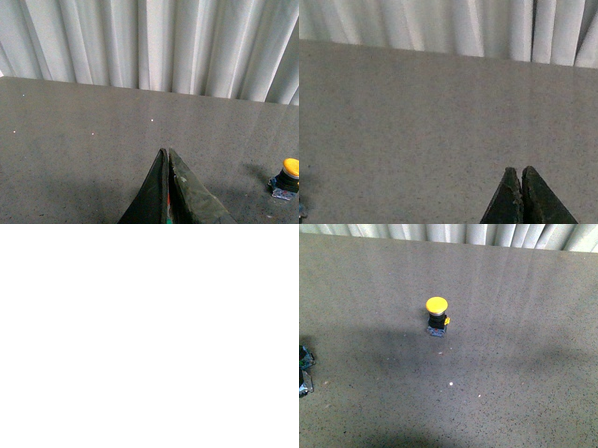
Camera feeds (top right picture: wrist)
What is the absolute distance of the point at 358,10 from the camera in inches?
29.36

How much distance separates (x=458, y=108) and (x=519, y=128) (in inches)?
3.96

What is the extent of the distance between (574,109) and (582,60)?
12.8 cm

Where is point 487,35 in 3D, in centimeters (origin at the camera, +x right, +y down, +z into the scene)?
(7.2, -14.1, 67.4)

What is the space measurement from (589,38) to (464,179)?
1.052 ft

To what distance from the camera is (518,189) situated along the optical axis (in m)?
0.086

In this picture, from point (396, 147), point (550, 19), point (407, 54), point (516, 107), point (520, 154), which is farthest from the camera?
point (407, 54)

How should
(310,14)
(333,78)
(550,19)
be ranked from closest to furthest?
(550,19), (333,78), (310,14)

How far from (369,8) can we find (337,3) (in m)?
0.059

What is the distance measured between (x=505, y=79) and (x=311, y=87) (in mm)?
318

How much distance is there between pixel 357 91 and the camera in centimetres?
61.3

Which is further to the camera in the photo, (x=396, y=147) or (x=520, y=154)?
(x=396, y=147)

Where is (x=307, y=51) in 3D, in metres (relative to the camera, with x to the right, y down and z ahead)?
(-0.274, -0.120, 0.760)

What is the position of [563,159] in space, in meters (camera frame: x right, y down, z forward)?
(0.138, 0.057, 0.438)

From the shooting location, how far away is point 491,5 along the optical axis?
2.091 ft

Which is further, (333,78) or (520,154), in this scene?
(333,78)

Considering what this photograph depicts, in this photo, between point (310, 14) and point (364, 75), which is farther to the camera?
point (310, 14)

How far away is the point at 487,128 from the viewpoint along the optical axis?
19.82 inches

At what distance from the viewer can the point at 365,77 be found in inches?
25.64

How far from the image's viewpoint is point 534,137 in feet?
1.571

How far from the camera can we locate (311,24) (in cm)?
80.8

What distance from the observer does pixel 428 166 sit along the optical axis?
453 millimetres

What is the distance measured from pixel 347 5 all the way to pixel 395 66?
170 millimetres
